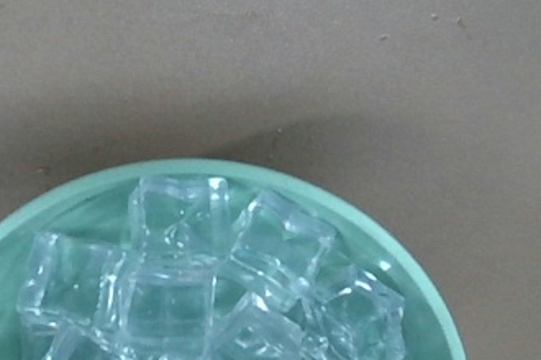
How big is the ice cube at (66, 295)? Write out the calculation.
Physical size: about 2.6 cm
Edge pixels: (57, 330), (81, 240)
Size in pixels = sqrt((81 - 57)^2 + (330 - 240)^2) = 93 px
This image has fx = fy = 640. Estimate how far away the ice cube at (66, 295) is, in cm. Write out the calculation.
Distance from the camera = focal length * physical size / size in pixels = 640 * 2.6 / 93 = 17.9 cm
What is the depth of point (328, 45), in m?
0.183
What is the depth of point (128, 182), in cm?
16.5
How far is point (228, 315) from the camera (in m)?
0.171
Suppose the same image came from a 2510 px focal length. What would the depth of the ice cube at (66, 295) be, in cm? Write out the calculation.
Distance from the camera = focal length * physical size / size in pixels = 2510 * 2.6 / 93 = 70.2 cm
